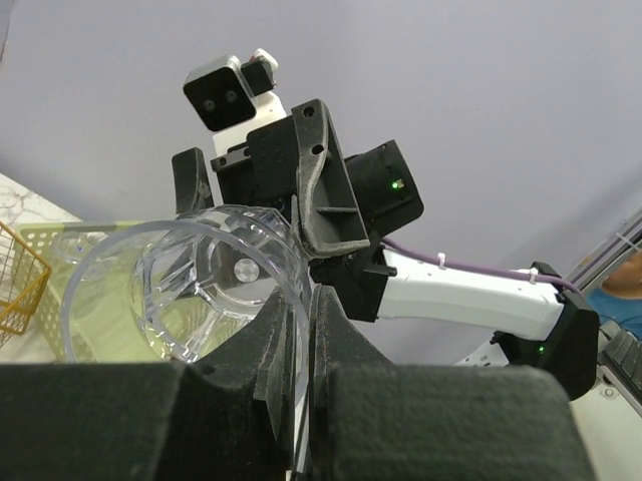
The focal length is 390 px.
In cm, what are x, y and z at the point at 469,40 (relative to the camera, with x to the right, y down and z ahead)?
(21.6, -30.4, 57.8)

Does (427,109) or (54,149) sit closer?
(427,109)

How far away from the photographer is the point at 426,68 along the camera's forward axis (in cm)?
59.9

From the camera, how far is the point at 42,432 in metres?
0.031

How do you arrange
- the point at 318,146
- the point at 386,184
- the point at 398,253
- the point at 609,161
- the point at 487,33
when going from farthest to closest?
the point at 609,161 → the point at 487,33 → the point at 398,253 → the point at 386,184 → the point at 318,146

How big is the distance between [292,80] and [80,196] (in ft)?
1.542

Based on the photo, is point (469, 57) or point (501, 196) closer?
point (469, 57)

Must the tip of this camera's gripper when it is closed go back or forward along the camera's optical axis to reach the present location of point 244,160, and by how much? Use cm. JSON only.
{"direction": "forward", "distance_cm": 11.4}

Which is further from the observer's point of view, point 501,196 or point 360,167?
point 501,196

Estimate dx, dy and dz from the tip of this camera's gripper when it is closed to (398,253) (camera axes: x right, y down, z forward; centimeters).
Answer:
(8.1, -1.1, 24.6)

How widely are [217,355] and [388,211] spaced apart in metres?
0.267

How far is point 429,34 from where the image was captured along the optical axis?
580 mm

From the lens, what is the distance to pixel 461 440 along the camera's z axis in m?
0.030

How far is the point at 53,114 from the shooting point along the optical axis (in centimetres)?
69.1

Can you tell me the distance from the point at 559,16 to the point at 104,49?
70.0 centimetres

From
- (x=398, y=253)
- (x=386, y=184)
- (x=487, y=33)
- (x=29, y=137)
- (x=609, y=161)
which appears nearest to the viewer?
(x=386, y=184)

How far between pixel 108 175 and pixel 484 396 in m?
0.823

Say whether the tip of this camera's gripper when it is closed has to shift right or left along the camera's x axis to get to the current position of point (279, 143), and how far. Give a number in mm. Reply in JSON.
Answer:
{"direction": "left", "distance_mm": 22}

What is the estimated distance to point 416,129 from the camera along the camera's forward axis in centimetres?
63.7

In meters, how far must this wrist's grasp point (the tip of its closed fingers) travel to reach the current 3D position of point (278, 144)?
0.131

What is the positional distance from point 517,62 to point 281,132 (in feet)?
1.646

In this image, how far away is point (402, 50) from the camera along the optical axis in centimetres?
59.2

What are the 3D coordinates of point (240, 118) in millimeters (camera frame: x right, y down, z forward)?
(-61, -93, 286)

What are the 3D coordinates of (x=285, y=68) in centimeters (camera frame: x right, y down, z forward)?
(-6.2, -27.9, 61.9)

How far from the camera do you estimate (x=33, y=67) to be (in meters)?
0.659

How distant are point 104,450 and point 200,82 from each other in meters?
0.278

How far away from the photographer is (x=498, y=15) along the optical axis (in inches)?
22.12
